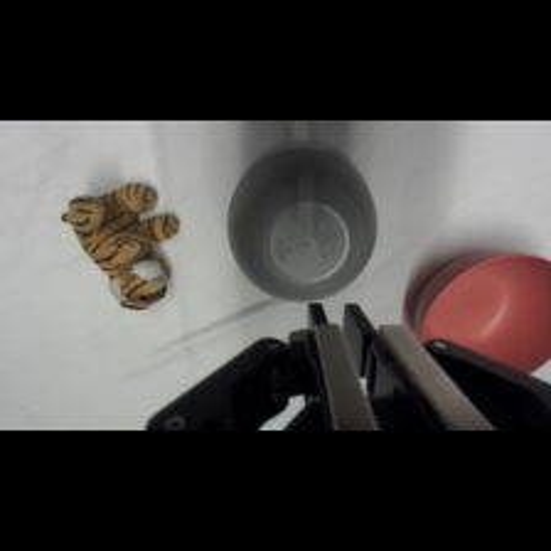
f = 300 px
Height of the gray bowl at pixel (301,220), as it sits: 6 cm
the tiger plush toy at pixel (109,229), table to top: 7 cm
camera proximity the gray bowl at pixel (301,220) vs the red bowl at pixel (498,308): the gray bowl
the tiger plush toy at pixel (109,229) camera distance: 30 cm
